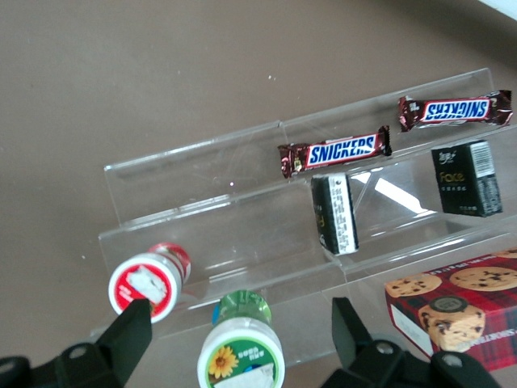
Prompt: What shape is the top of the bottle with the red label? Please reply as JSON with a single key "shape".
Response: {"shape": "round"}

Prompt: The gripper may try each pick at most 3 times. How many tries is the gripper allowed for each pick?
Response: 3 tries

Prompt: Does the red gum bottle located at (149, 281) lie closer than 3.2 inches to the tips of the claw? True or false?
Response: false

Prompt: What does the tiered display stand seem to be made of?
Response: Clear plastic, possibly acrylic

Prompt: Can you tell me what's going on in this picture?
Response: A clear tiered stand on a brownish surface holds snack bars, small dark boxes and white bottles, with a red cookie box to the right and black gripper fingers at the bottom edge.

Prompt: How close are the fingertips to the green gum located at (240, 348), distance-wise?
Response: 2.2 inches, roughly.

